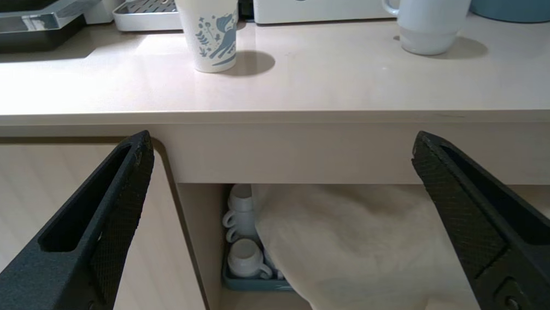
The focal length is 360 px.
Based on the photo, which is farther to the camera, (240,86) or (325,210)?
(325,210)

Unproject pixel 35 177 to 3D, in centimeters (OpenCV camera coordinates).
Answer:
(-29.0, 2.7, 40.9)

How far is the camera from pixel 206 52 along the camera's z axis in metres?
0.401

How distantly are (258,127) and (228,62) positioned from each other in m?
0.107

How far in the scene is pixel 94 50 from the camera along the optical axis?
0.488m

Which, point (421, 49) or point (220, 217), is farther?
point (220, 217)

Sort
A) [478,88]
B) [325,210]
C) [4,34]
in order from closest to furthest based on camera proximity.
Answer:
[478,88]
[4,34]
[325,210]

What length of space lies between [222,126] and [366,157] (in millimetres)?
158

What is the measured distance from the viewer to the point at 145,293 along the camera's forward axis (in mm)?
565

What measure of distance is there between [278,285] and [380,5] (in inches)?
21.40

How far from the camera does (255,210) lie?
69.3cm

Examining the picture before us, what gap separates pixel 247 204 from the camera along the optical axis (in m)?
0.703

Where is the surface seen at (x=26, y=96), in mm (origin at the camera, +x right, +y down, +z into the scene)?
(-287, -67, 390)

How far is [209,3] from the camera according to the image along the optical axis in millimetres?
363

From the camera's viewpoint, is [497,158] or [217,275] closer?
[497,158]

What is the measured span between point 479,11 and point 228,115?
43.6 centimetres

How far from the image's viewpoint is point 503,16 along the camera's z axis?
0.522 m

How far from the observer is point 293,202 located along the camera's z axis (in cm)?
67.2

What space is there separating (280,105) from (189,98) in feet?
0.324

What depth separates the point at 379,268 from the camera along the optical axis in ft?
2.170

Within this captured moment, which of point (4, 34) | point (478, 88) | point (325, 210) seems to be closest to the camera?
point (478, 88)

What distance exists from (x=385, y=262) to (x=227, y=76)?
0.456 metres

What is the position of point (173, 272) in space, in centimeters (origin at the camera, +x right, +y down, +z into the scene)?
(-15.3, 17.5, 51.9)
